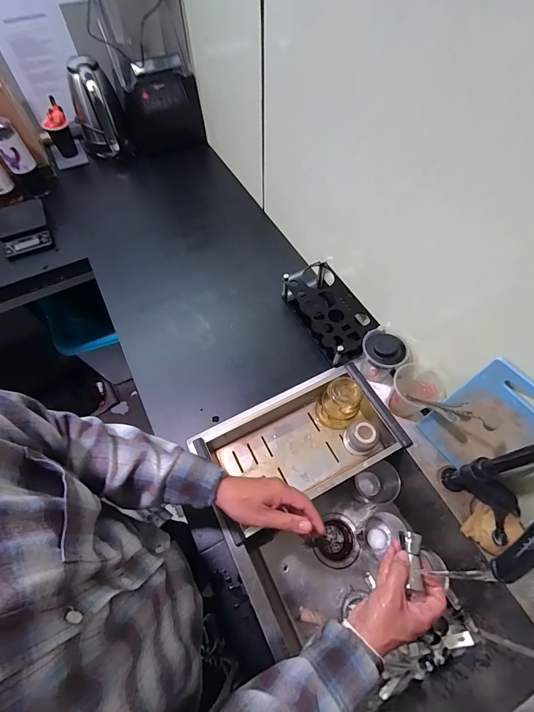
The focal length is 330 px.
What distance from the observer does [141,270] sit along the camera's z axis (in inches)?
34.88

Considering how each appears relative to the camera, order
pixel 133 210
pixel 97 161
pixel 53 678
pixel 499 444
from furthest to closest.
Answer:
pixel 97 161, pixel 133 210, pixel 499 444, pixel 53 678

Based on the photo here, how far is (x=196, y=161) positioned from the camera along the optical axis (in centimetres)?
118.3

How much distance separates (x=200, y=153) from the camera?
117.8 centimetres

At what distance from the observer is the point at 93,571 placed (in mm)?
293

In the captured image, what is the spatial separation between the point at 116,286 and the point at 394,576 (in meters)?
0.881

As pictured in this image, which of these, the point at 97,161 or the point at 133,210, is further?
the point at 97,161

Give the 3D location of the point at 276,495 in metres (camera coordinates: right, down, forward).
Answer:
(0.013, 0.195, 0.448)

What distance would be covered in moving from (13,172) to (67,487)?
1036 millimetres

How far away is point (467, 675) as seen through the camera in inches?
22.14

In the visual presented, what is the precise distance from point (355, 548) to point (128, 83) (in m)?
1.428

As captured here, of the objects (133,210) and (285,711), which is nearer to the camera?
(285,711)

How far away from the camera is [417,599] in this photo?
42.8 cm

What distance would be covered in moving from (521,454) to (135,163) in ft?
4.416

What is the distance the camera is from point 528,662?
52.3cm

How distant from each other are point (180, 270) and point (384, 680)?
0.999m

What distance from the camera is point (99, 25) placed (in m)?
0.859

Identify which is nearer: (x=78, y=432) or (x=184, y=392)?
(x=78, y=432)

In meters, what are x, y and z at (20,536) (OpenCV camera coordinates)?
(-0.180, 0.132, 0.233)

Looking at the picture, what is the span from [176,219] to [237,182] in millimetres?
281

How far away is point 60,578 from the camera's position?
241 millimetres

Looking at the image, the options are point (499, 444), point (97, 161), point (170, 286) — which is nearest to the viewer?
point (499, 444)

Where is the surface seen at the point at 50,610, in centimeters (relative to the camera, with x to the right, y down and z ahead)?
(-15.0, 17.7, 22.0)
